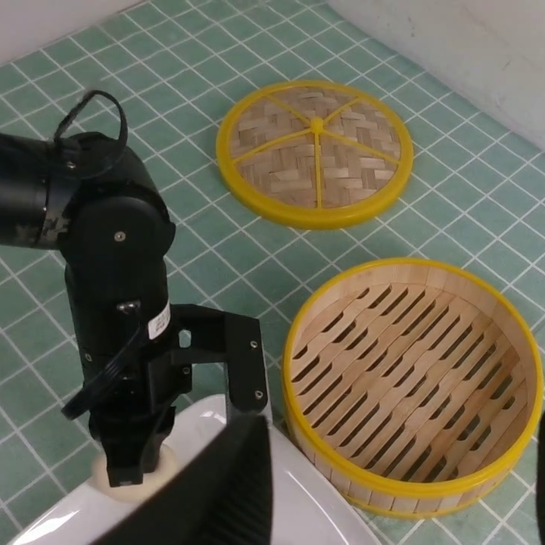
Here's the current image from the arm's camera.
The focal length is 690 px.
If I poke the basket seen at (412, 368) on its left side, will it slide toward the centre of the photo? no
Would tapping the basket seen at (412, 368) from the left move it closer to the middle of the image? no
